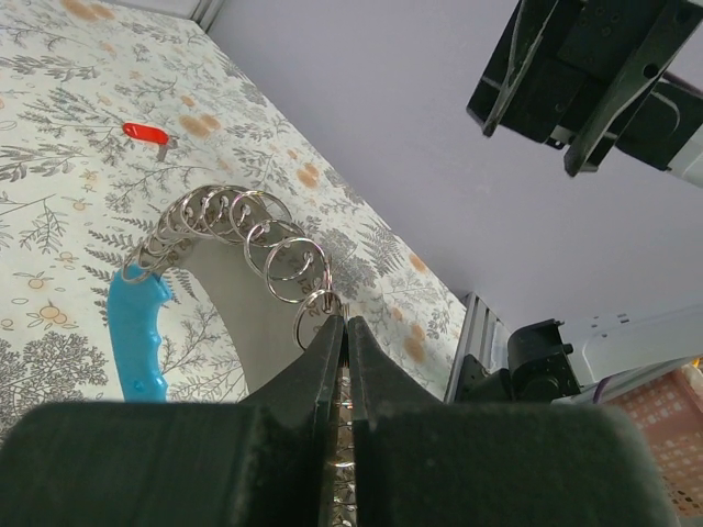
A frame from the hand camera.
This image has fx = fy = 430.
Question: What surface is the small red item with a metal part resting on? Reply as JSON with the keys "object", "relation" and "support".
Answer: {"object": "small red item with a metal part", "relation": "on", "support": "patterned tablecloth"}

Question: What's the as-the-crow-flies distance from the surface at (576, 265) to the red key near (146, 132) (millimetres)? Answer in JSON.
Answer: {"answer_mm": 706}

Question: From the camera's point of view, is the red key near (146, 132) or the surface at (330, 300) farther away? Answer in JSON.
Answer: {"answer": "red key near (146, 132)"}

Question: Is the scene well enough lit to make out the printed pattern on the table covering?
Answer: Yes, the lighting is bright enough to show the printed plants clearly.

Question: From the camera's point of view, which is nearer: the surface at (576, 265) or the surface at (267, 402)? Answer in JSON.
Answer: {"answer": "surface at (267, 402)"}

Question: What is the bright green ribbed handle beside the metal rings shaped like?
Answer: The ribbed handle beside the metal rings is blue, not green, and it is long with finger-grip bumps along one side.

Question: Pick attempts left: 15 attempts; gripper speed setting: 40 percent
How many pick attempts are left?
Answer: There are 15 attempts left.

